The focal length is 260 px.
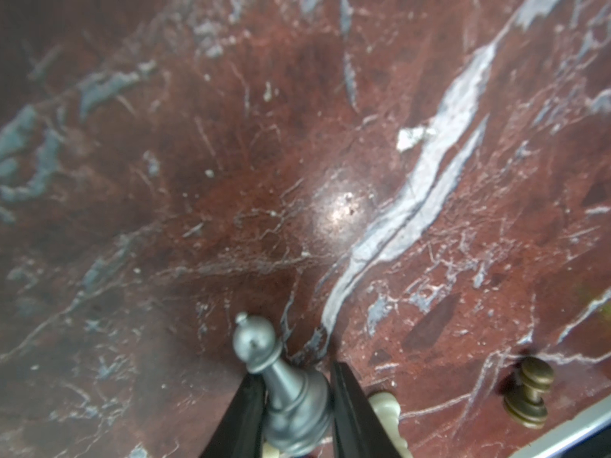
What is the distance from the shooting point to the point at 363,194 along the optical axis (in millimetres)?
76

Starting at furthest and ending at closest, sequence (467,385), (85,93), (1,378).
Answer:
(467,385)
(1,378)
(85,93)

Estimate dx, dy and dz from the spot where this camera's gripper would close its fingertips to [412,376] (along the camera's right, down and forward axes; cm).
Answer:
(5.0, 1.0, 1.8)

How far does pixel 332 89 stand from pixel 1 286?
0.100 metres

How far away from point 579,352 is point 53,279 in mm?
216

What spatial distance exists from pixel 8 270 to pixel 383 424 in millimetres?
137

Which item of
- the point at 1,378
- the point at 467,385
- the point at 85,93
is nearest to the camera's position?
the point at 85,93

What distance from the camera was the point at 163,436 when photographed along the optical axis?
0.327 ft

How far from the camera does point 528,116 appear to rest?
0.249ft

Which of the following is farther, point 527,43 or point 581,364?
point 581,364

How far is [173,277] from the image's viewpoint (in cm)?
7.5

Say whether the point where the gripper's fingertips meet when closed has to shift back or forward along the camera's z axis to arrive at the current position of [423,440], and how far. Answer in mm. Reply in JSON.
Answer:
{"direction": "forward", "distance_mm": 41}

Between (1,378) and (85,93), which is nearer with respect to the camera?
(85,93)

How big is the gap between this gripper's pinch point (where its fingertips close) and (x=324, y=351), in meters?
0.012

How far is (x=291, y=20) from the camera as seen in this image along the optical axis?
0.185ft

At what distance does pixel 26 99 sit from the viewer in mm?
52

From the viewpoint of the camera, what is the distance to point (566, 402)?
147mm

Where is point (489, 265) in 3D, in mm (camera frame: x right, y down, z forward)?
(67, 13, 96)

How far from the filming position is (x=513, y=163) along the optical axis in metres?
0.081

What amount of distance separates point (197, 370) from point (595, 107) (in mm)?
149

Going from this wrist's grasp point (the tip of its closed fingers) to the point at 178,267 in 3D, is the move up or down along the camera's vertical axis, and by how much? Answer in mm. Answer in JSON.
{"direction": "up", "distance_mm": 40}

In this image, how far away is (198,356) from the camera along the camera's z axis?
8.8cm

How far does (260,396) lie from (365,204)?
6.4 centimetres

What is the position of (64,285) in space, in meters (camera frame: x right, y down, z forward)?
(-0.068, 0.015, 0.069)

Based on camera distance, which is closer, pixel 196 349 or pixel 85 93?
pixel 85 93

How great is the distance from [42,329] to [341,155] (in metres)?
0.099

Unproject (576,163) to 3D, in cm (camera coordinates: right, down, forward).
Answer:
(8.7, -2.0, 8.5)
